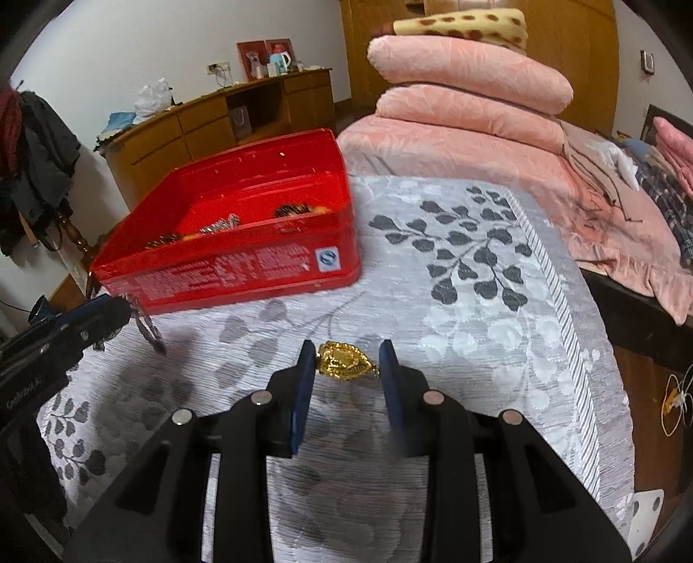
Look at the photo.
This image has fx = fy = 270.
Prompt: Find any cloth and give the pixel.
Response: (477, 302)

